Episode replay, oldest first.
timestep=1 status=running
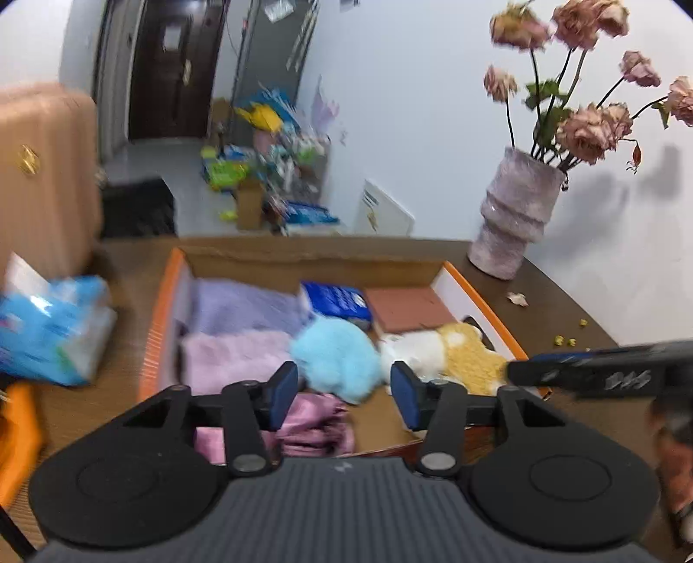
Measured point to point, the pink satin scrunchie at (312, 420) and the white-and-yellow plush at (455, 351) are 155 mm apart.
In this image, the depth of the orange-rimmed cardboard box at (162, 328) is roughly 215 mm.
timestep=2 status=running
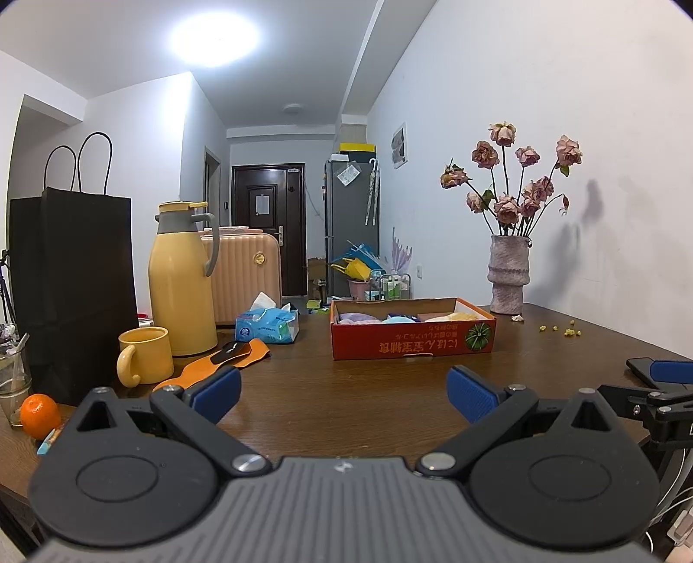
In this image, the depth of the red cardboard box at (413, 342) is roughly 591 mm.
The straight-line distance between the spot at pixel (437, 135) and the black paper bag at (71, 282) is 1985 mm.
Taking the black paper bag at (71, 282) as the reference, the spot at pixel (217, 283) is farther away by 414 mm.
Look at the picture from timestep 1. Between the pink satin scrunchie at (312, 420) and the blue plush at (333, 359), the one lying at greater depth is the blue plush.
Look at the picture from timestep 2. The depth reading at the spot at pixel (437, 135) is 1798 mm.
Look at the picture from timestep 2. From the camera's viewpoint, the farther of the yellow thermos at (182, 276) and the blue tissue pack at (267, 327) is the blue tissue pack.
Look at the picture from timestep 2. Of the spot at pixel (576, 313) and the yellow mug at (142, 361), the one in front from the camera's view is the yellow mug at (142, 361).
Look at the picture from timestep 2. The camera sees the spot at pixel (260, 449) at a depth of 323 mm.
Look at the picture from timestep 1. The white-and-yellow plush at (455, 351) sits 297 mm from the camera.
